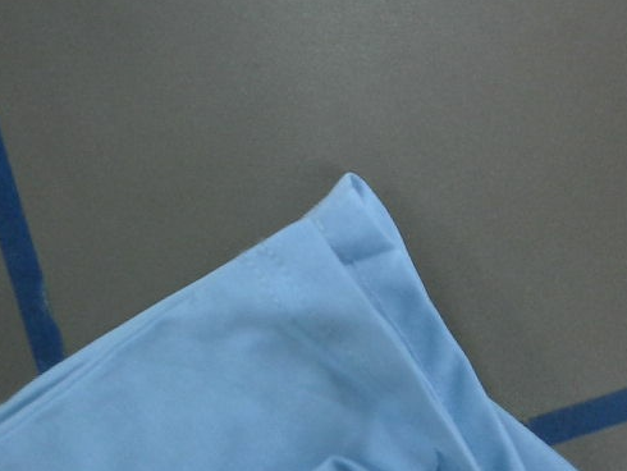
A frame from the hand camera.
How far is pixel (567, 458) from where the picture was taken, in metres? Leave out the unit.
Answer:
0.188
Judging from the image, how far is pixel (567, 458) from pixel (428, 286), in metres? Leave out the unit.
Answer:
0.068
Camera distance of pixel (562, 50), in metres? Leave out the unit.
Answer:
0.200
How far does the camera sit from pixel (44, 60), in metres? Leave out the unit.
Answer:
0.188
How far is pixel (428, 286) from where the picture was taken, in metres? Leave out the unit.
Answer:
0.190
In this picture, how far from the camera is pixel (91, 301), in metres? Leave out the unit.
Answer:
0.183
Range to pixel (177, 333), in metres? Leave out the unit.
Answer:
0.178
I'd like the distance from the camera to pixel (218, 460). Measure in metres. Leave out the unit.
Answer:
0.175
